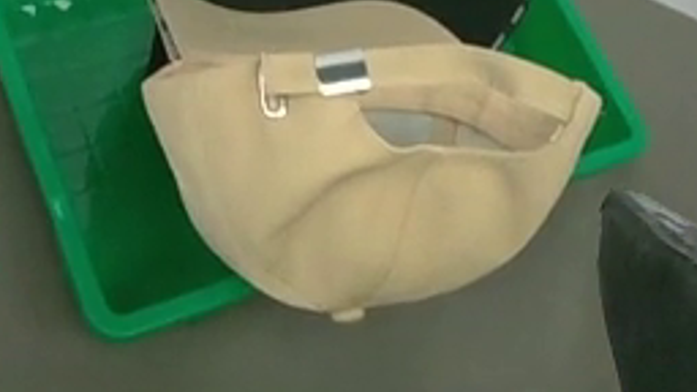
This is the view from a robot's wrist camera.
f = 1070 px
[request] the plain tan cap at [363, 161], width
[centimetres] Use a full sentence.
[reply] The estimated width of the plain tan cap at [363, 161] is 17.8 centimetres.
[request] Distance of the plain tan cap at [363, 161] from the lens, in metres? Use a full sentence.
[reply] In camera coordinates, the plain tan cap at [363, 161] has a depth of 0.430 metres.
